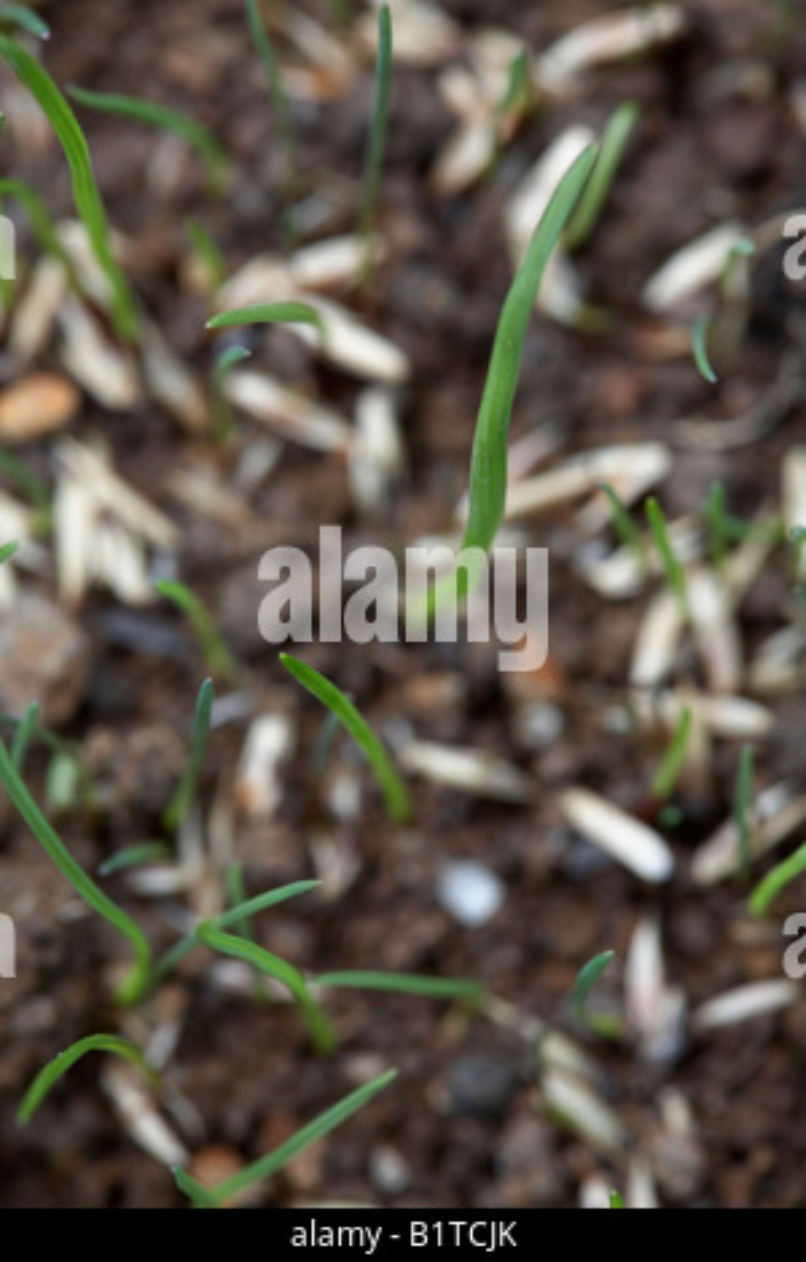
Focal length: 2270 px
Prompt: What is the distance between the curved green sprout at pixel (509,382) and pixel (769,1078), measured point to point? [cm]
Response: That's roughly 5.6 cm.

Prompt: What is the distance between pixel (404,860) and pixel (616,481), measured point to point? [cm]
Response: That's roughly 3.3 cm.

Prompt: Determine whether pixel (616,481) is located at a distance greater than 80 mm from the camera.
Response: yes

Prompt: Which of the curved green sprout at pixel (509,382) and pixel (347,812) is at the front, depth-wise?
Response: Pretty sure it's the curved green sprout at pixel (509,382).

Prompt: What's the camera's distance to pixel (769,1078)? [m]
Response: That's 0.155 m.

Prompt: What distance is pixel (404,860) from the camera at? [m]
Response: Pixel (404,860) sits about 0.161 m away.

